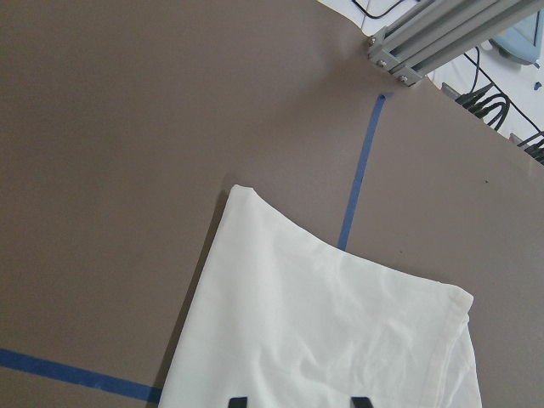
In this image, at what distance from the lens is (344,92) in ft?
1.37

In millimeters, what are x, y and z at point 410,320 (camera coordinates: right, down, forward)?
(143, 119, 409)

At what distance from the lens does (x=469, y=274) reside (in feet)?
1.51

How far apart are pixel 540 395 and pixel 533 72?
24.21 inches

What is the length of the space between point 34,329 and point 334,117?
0.32 m

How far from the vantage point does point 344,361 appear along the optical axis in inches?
14.26

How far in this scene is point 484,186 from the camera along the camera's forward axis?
498 millimetres

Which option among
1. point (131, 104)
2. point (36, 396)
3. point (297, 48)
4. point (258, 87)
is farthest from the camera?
point (297, 48)

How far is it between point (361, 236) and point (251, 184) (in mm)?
128

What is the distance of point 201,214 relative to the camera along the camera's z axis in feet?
1.07

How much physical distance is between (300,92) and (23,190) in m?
0.25

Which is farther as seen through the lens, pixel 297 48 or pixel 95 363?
pixel 297 48

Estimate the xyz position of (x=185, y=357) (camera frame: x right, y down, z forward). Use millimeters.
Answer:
(-66, 114, 299)

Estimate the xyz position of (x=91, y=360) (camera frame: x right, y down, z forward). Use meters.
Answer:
(-0.125, 0.107, 0.273)

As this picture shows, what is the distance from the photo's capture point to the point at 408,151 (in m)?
0.45

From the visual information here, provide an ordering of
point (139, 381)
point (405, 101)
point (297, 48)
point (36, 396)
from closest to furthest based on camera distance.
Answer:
point (36, 396) < point (139, 381) < point (297, 48) < point (405, 101)

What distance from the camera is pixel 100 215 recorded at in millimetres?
291

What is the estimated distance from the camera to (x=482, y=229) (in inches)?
19.01

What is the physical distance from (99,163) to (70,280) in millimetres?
87

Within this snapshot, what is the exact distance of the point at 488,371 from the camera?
44.9cm

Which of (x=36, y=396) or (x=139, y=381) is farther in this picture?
(x=139, y=381)

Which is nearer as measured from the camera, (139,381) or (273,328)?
(139,381)

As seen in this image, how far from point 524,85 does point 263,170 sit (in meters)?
0.67
